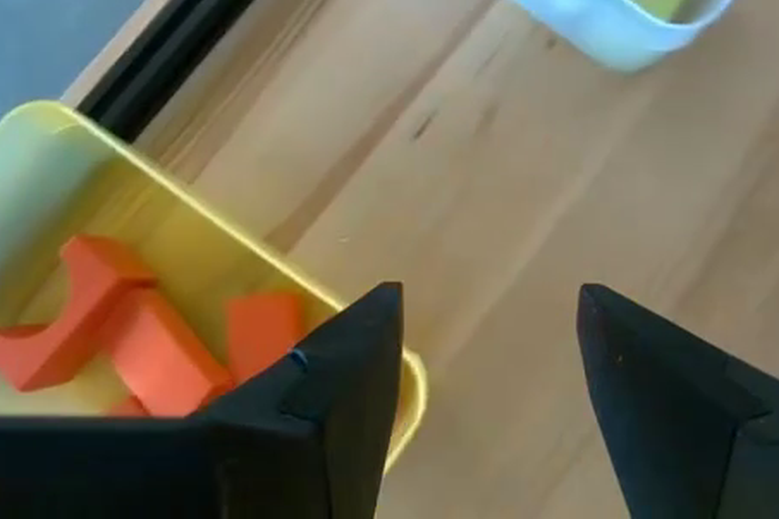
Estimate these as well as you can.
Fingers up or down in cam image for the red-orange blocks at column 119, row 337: Down.
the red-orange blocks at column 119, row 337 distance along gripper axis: 4.2 inches.
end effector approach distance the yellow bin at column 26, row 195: 4.9 inches.
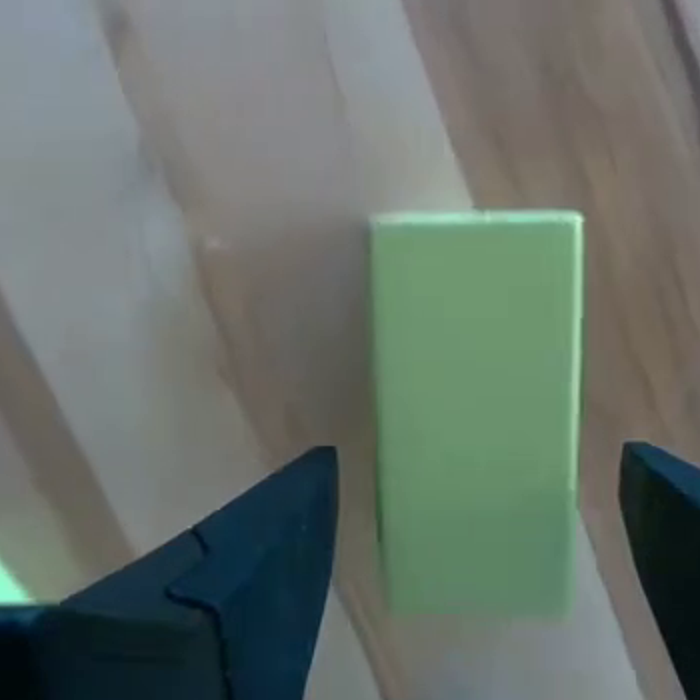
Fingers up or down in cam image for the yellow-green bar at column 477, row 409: Up.
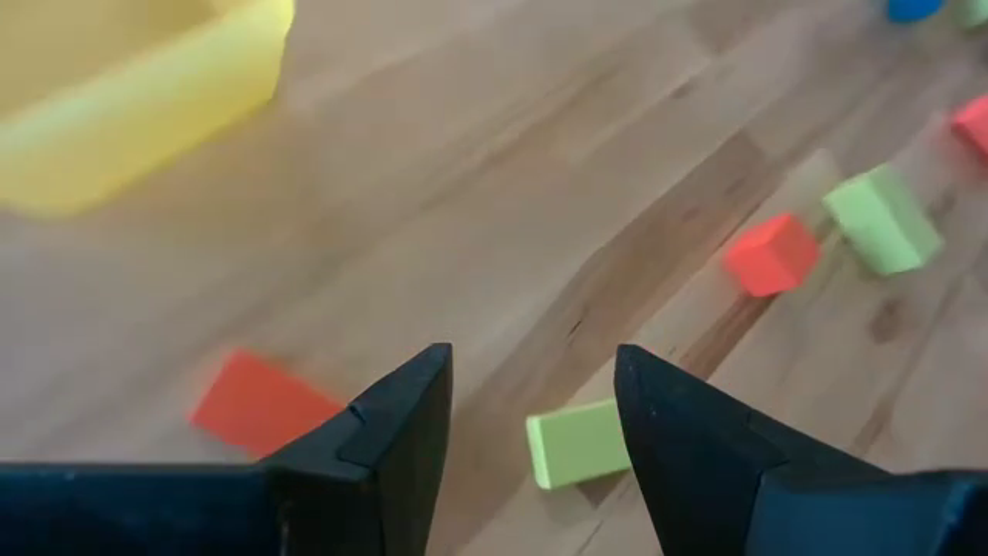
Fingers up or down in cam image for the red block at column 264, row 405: Down.
